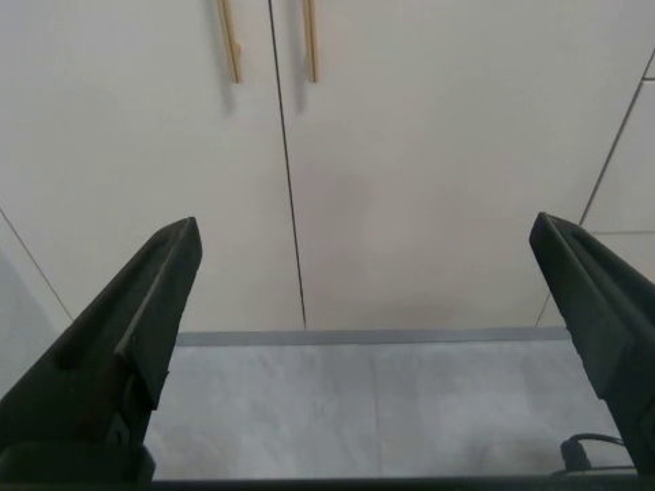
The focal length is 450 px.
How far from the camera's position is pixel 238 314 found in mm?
742

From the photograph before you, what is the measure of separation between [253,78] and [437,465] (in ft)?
2.13

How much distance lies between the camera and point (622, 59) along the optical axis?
478 millimetres

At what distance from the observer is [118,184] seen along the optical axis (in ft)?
1.93

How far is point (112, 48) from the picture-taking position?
1.569 feet

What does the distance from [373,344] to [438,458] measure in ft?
0.78

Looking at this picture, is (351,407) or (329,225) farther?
(351,407)

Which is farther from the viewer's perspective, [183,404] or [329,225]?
[183,404]

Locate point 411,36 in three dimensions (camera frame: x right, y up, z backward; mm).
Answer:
(88, 219, -465)

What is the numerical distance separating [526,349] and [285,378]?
473mm

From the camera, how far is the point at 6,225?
63.7cm

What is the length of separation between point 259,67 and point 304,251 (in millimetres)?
266

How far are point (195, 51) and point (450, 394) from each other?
2.255 feet

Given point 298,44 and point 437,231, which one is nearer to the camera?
point 298,44

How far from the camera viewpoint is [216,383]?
0.83m

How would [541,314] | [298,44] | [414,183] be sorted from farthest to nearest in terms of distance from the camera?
[541,314] → [414,183] → [298,44]

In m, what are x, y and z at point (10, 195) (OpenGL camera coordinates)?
(-0.429, 0.067, -0.602)

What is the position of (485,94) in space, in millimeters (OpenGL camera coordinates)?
(179, 172, -504)

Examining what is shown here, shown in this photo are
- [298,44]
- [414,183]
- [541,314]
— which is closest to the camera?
[298,44]

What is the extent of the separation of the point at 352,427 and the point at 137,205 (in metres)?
0.51

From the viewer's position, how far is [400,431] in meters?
0.76

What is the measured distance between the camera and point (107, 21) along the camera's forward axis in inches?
18.14

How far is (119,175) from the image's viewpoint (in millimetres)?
578
